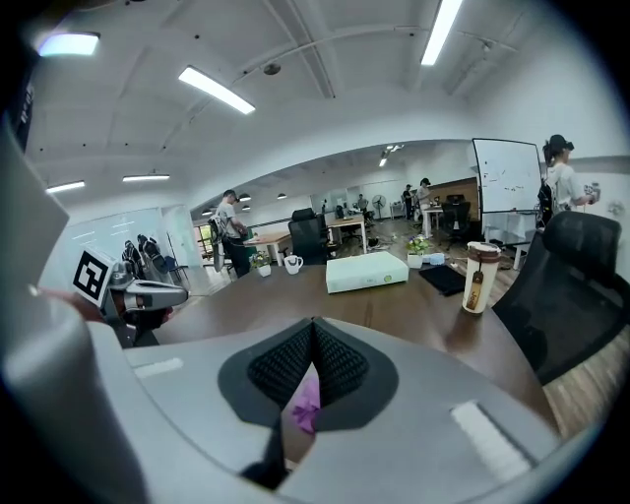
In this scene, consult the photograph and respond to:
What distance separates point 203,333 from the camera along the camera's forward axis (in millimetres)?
420

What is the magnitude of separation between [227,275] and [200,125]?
3701 mm

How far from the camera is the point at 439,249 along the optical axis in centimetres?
239.6

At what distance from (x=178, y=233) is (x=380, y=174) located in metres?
7.223

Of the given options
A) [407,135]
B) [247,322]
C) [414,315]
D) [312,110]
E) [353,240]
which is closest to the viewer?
[414,315]

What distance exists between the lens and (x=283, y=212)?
17.771 feet

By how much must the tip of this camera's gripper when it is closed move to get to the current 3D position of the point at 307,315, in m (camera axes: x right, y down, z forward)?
(-0.019, 0.178, 0.363)

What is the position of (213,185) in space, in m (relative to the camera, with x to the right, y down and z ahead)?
(-2.943, -1.746, 3.632)

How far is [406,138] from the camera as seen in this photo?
2.109 meters

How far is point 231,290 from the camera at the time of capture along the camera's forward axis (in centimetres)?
75.0

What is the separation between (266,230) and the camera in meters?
3.263

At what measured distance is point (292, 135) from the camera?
269.7cm

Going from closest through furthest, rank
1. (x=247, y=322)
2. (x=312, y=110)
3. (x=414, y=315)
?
(x=414, y=315) → (x=247, y=322) → (x=312, y=110)

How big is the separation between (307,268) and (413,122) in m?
3.228

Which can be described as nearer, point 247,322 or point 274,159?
point 247,322

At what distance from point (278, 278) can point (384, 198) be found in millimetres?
5146

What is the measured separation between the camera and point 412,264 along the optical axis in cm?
60.2

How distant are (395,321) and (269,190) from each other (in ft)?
18.952

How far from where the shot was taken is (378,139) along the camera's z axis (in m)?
2.276

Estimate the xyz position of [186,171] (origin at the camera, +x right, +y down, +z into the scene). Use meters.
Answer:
(-4.193, -2.424, 3.650)

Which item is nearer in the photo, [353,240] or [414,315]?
[414,315]

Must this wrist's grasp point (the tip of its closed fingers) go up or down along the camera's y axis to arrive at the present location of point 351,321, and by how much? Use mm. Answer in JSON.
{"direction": "down", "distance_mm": 167}

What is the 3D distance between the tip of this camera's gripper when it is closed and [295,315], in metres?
0.418

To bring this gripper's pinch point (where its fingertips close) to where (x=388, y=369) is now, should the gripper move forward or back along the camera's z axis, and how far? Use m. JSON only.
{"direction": "back", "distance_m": 0.057}

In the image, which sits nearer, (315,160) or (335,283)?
(335,283)

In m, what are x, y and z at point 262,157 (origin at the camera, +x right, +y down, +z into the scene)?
(-1.212, -2.042, 3.015)

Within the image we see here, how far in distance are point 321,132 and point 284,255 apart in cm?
250.0
